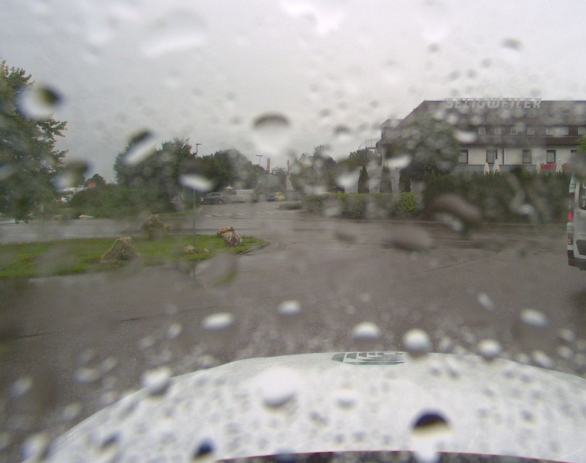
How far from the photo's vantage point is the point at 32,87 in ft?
49.1

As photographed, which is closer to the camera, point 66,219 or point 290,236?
point 290,236

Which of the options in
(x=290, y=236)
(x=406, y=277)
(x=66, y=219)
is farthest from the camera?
(x=66, y=219)

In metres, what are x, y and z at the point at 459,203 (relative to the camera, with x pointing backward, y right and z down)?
(-24.97, 10.21, -1.66)

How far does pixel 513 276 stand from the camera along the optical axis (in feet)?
24.6

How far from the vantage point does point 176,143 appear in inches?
1554

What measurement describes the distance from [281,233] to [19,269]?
396 inches

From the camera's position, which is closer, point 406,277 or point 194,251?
point 406,277

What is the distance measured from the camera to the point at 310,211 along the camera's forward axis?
34.6 m

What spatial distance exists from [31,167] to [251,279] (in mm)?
8517

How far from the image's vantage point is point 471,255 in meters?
10.4

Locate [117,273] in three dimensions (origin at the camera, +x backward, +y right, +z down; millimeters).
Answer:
(-10086, -3603, 831)

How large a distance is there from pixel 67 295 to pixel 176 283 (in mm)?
1510

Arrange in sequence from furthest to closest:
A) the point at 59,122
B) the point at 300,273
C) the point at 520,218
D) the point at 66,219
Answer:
the point at 66,219 > the point at 520,218 > the point at 59,122 > the point at 300,273

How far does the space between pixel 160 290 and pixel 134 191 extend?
118ft

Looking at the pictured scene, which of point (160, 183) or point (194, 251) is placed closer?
point (194, 251)

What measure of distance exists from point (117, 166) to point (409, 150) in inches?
1067

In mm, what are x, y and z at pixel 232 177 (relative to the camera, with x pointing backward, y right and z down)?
(-71361, -9056, -8782)

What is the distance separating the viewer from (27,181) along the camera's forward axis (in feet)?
43.2

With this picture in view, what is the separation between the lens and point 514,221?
23402mm

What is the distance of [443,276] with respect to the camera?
7631 millimetres

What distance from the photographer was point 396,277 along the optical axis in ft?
25.4

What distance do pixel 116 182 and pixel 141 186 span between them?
94.8 inches
